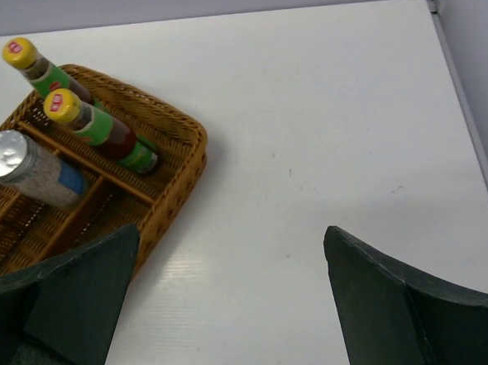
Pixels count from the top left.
1. I need the distance between the fingertips and the wicker tray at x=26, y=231. I need it in centimetres.
approx. 44.0 centimetres
